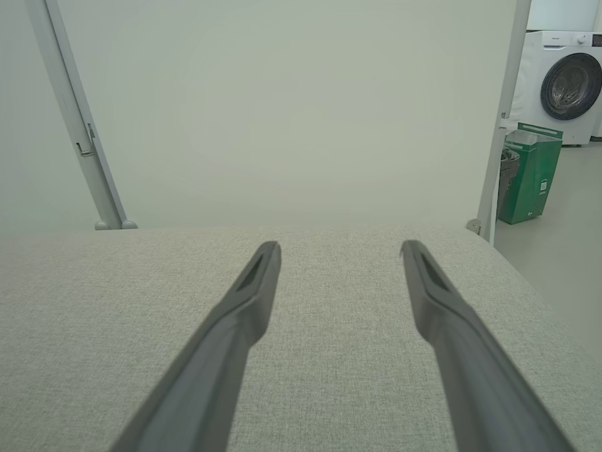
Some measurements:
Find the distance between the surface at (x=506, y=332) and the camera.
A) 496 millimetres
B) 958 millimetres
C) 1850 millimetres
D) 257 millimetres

D

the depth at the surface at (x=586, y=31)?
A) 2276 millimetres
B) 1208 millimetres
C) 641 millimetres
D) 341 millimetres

A

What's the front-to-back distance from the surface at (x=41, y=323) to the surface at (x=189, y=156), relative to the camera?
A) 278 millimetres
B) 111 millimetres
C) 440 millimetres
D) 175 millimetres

C

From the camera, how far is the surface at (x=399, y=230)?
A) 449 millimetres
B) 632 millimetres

A

